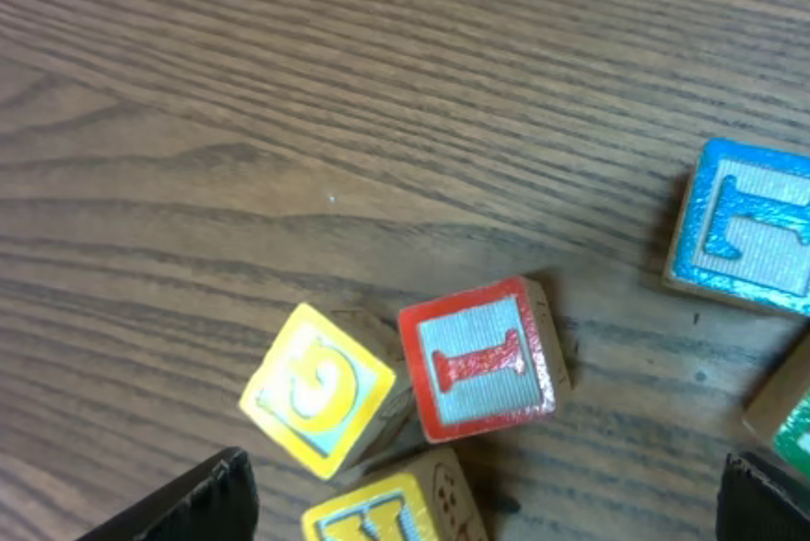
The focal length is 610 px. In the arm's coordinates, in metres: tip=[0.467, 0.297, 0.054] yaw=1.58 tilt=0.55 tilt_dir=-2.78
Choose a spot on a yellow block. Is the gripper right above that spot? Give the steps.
Yellow block: pixel (322, 383)
Spot straight below the gripper: (515, 441)
Error right in the image ≈ -0.044 m
Error up in the image ≈ 0.010 m
Image right, in the arm's axes = (cos(yaw), sin(yaw)) = (cos(1.58), sin(1.58)) = (-0.009, 1.000)
Image up, in the arm's axes = (-sin(yaw), cos(yaw)) = (-1.000, -0.009)
Move = error right * image right + error up * image up = -0.044 * (-0.009, 1.000) + 0.010 * (-1.000, -0.009) = (-0.010, -0.044) m
Goal = tip + move = (0.467, 0.297) + (-0.010, -0.044) = (0.457, 0.253) m
Length of the move = sqrt((-0.010)^2 + (-0.044)^2) = 0.045 m
Lined up (within 0.02 m)? 0.045 >= 0.02, so no
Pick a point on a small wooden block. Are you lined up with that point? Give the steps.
Small wooden block: pixel (485, 365)
Spot straight below the gripper: (515, 441)
Error right in the image ≈ -0.006 m
Error up in the image ≈ 0.015 m
Image right, in the arm's axes = (cos(yaw), sin(yaw)) = (cos(1.58), sin(1.58)) = (-0.009, 1.000)
Image up, in the arm's axes = (-sin(yaw), cos(yaw)) = (-1.000, -0.009)
Move = error right * image right + error up * image up = -0.006 * (-0.009, 1.000) + 0.015 * (-1.000, -0.009) = (-0.015, -0.006) m
Goal = tip + move = (0.467, 0.297) + (-0.015, -0.006) = (0.452, 0.291) m
Length of the move = sqrt((-0.015)^2 + (-0.006)^2) = 0.016 m
Lined up (within 0.02 m)? 0.016 < 0.02, so yes
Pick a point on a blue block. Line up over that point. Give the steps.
Blue block: pixel (771, 199)
Spot straight below the gripper: (515, 441)
Error right in the image ≈ 0.051 m
Error up in the image ≈ 0.049 m
Image right, in the arm's axes = (cos(yaw), sin(yaw)) = (cos(1.58), sin(1.58)) = (-0.009, 1.000)
Image up, in the arm's axes = (-sin(yaw), cos(yaw)) = (-1.000, -0.009)
Move = error right * image right + error up * image up = 0.051 * (-0.009, 1.000) + 0.049 * (-1.000, -0.009) = (-0.049, 0.051) m
Goal = tip + move = (0.467, 0.297) + (-0.049, 0.051) = (0.418, 0.348) m
Length of the move = sqrt((-0.049)^2 + 0.051^2) = 0.071 m
Lined up before moving (within 0.02 m)? 0.071 >= 0.02, so no
